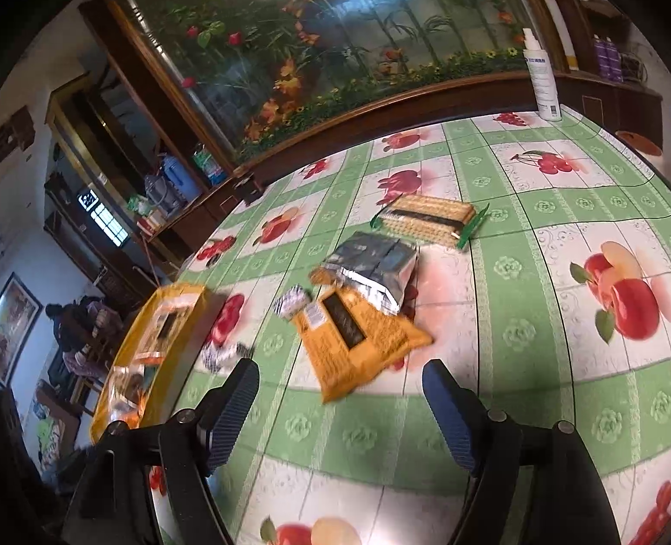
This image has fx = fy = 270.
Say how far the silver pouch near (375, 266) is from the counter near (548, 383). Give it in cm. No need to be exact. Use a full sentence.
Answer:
The actual distance between the silver pouch near (375, 266) and the counter near (548, 383) is close to 14 cm.
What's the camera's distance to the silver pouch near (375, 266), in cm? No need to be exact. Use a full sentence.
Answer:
From where the picture was taken, the silver pouch near (375, 266) is about 18 cm away.
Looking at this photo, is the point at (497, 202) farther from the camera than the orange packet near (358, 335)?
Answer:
Yes.
